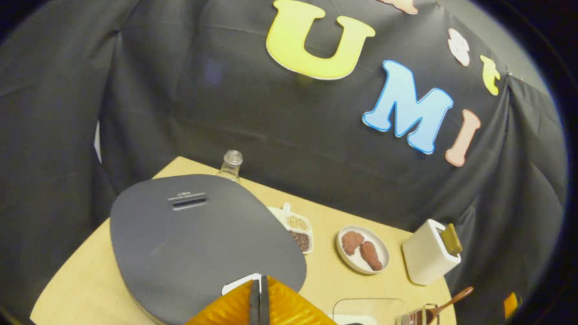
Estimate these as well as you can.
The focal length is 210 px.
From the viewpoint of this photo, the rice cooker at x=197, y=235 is 21.8 centimeters away.
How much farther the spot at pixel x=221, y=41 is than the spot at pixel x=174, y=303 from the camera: 41.9 centimeters.
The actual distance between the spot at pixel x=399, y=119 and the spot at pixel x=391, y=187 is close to 32.7 centimeters.
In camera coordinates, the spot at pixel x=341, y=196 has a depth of 82.8 centimeters.
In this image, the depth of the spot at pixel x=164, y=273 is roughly 15.4 centimeters.
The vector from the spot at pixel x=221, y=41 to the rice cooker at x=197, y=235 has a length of 65.5 centimeters.
